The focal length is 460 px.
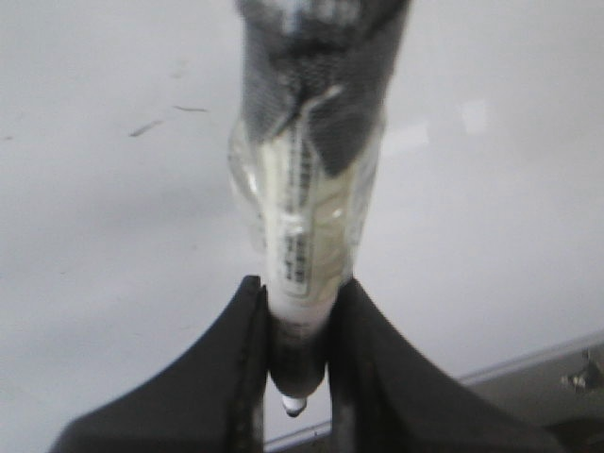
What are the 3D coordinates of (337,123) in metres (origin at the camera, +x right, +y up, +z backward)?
(0.005, 0.013, -0.071)

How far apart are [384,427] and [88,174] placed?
0.450 ft

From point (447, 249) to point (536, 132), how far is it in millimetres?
71

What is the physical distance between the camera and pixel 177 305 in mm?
218

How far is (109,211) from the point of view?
0.575 ft

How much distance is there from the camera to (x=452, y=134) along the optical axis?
0.19 m

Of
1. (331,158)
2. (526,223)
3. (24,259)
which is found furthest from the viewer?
(526,223)

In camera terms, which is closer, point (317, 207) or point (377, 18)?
point (317, 207)

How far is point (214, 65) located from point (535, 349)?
1.013ft

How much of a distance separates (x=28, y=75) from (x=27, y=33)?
0.042ft

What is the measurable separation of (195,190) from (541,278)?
20.9 centimetres

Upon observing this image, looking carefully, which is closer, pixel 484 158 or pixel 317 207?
pixel 317 207

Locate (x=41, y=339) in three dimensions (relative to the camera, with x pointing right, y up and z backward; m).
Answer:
(-0.119, -0.061, -0.212)

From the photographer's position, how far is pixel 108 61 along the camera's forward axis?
140 mm

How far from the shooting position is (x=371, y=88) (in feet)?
0.40

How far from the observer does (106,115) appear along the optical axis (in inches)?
5.93

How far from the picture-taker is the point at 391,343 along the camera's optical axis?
3.45 inches

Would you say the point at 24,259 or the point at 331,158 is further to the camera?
the point at 24,259

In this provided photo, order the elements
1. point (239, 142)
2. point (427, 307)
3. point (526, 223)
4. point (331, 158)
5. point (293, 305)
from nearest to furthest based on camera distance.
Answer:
point (331, 158) → point (293, 305) → point (239, 142) → point (526, 223) → point (427, 307)

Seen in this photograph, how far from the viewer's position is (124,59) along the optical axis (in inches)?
5.53

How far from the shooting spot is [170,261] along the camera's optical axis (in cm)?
19.9

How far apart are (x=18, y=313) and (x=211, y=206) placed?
0.322 feet

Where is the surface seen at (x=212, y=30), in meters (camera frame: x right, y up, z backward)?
(-0.027, 0.053, -0.140)
